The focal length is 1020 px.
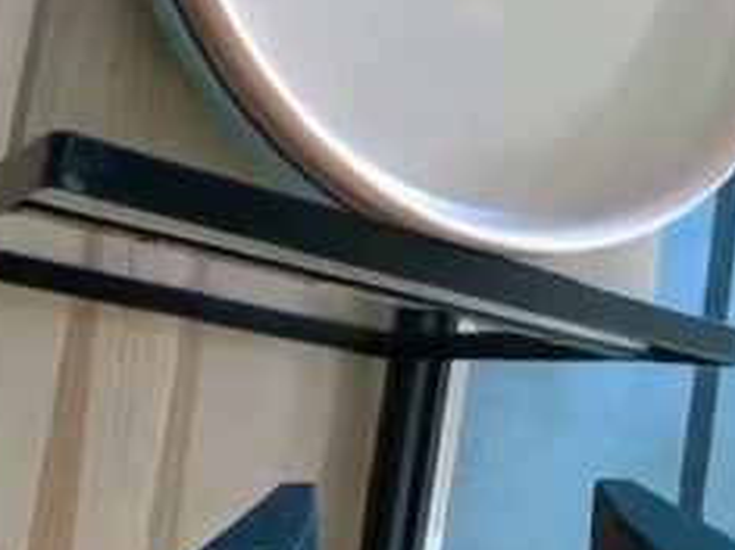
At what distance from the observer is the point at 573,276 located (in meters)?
0.27

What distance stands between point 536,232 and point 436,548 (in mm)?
249

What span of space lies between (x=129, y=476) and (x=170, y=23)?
0.692 feet

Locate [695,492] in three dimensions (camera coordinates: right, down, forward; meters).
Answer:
(0.616, 0.408, 1.871)

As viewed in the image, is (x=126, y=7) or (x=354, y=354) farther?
(x=354, y=354)

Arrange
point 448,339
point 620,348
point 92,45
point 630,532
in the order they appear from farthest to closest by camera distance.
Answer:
point 448,339 → point 620,348 → point 92,45 → point 630,532

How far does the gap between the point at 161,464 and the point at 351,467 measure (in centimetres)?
8.6

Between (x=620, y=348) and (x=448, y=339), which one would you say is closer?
(x=620, y=348)

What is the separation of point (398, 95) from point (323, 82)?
21mm

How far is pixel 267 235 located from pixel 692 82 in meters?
0.13

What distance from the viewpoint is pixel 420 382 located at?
43.5 centimetres

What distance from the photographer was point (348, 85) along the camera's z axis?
0.23 metres

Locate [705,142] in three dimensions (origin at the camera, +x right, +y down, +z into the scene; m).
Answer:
(0.088, -0.034, 0.265)

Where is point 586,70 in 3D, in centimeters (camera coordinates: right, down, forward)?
(5.6, -5.2, 26.4)

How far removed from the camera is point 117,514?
371 millimetres

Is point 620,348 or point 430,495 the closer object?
point 620,348

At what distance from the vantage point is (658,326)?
10.84 inches

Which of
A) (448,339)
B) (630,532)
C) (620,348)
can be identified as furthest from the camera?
(448,339)

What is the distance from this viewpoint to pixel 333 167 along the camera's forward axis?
0.716ft

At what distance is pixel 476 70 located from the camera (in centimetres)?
24.9

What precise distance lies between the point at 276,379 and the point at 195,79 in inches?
8.21

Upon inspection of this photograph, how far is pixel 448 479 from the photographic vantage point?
1.472 feet

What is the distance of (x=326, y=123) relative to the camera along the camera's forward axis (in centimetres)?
22.3
